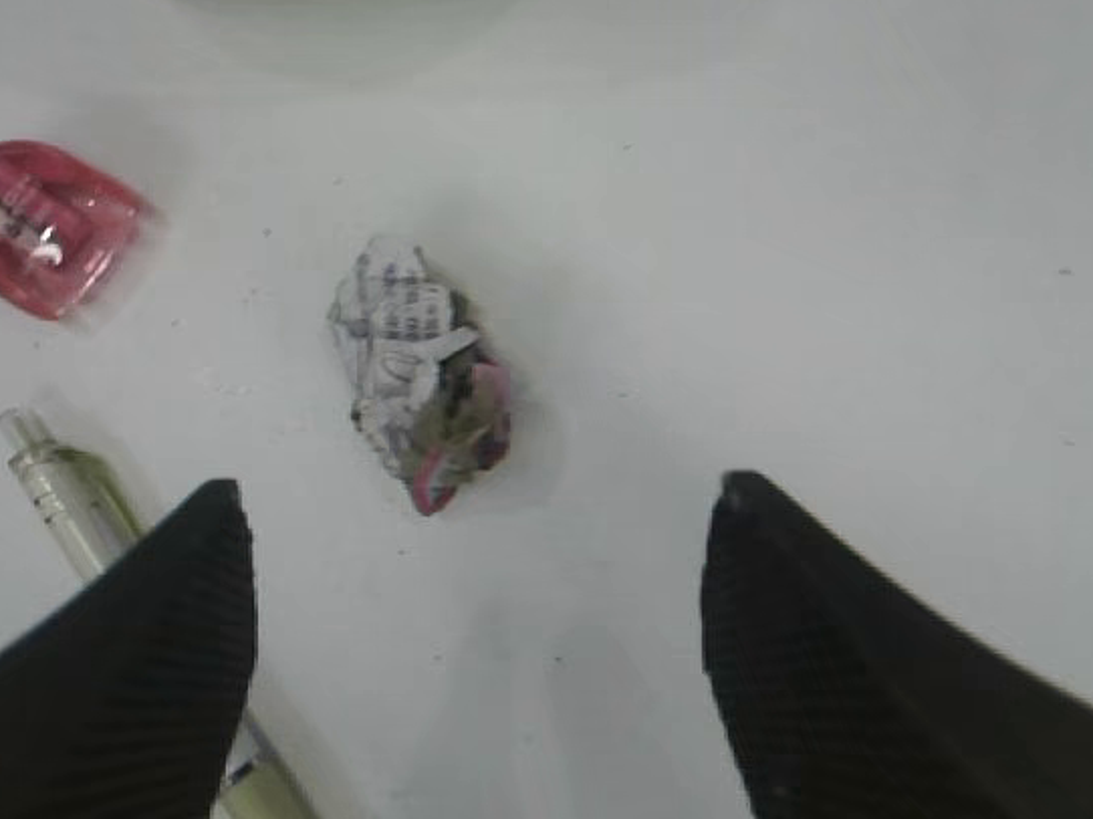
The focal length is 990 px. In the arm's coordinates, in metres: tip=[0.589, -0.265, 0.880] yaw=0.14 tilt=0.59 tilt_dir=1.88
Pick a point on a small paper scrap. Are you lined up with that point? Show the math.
Small paper scrap: at (430, 406)
Where the gripper would land: (513, 478)
Offset right in the picture ≈ -0.015 m
Offset up in the picture ≈ 0.014 m
Picture right, in the arm's axes = (cos(yaw), sin(yaw)) = (cos(0.14), sin(0.14)) = (0.990, 0.140)
Picture up, in the arm's axes = (-sin(yaw), cos(yaw)) = (-0.140, 0.990)
Move = offset right × picture right + offset up × picture up = -0.015 × (0.990, 0.140) + 0.014 × (-0.140, 0.990) = (-0.017, 0.012) m
Goal = tip + move = (0.589, -0.265) + (-0.017, 0.012) = (0.572, -0.253) m
Length of the move = √((-0.017)² + 0.012²) = 0.021 m
Lined up (within 0.02 m)? 0.021 ≥ 0.02, so no
